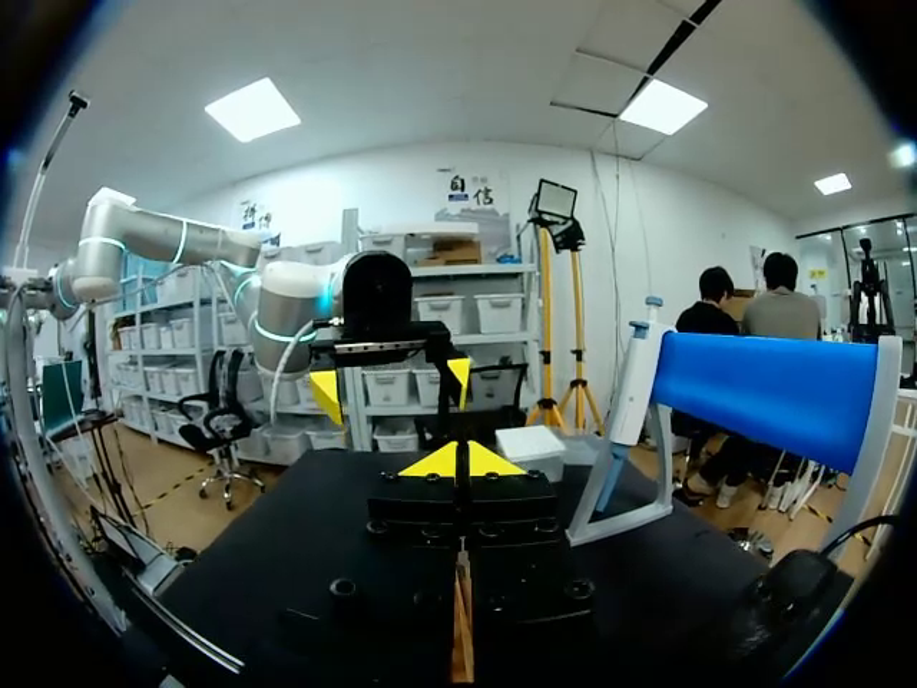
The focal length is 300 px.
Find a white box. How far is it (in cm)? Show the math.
Position in the image: (497, 308)
Endpoints: (479, 313), (522, 313)
Span in the image = 522 - 479 = 43 px
Physical span ≈ 26.1 cm
Depth = focal length × physical span / span in the image = 300 × 26.1 / 43 = 182.1 cm
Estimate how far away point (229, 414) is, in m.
1.383
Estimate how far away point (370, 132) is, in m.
1.981
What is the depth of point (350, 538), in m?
0.325
